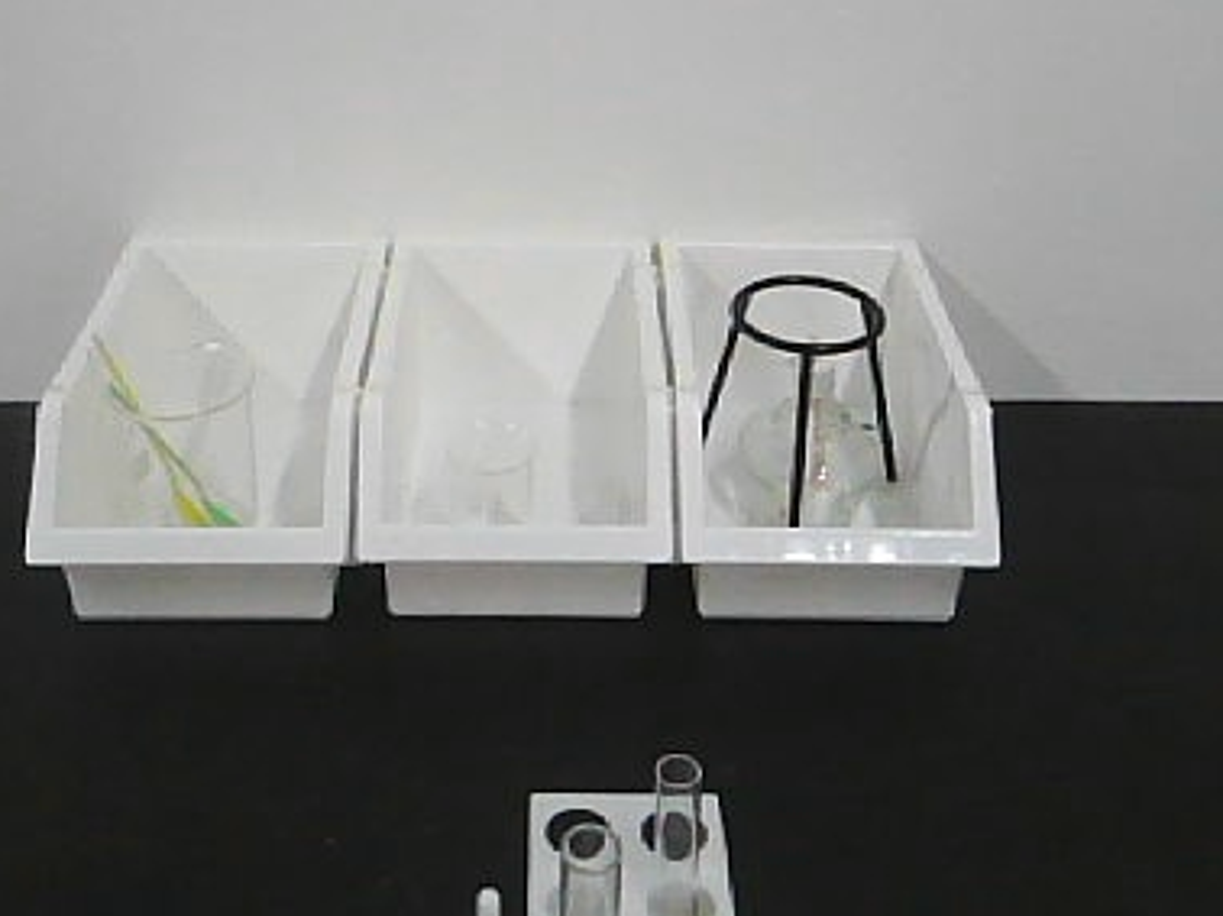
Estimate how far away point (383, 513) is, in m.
0.78
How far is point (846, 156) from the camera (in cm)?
93.3
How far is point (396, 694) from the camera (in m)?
0.76
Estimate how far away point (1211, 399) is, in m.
1.00
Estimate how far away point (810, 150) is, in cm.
92.8
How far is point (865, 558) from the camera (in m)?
0.77
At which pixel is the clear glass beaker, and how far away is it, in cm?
(202, 441), 93.5 cm
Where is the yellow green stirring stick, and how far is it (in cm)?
(189, 487), 86.3 cm
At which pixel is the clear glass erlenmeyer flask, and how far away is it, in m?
(810, 458), 0.872 m
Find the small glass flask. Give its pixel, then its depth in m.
(490, 483), 0.897 m
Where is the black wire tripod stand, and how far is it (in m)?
(745, 331), 0.955 m
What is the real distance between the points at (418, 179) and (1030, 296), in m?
0.38
